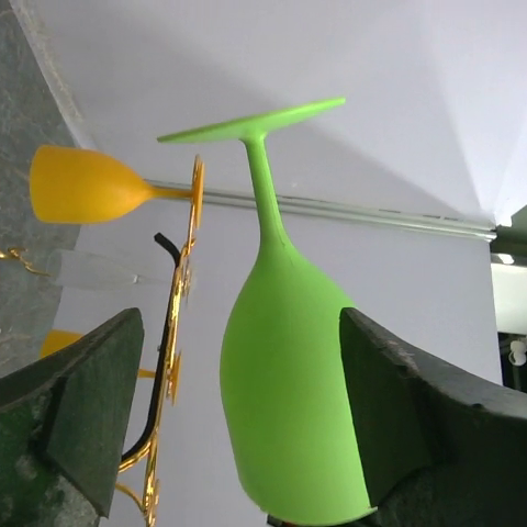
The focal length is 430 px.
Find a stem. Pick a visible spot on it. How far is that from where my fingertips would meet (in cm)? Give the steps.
Where the fingertips would meet: pixel (238, 318), depth ~ 14.9 cm
Stem: pixel (273, 233), depth ~ 17.6 cm
Ahead = object depth - fingertip depth = 17.6 - 14.9 = 2.7 cm
Right of the fingertips ~ 1.4 cm
Down from the fingertips ~ -3.1 cm
Distance = sqrt(ahead**2 + right**2 + down**2) = sqrt(2.7**2 + 1.4**2 + (-3.1)**2) = 4.3 cm
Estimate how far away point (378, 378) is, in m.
0.106
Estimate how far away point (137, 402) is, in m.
0.837
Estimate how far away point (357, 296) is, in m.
0.943
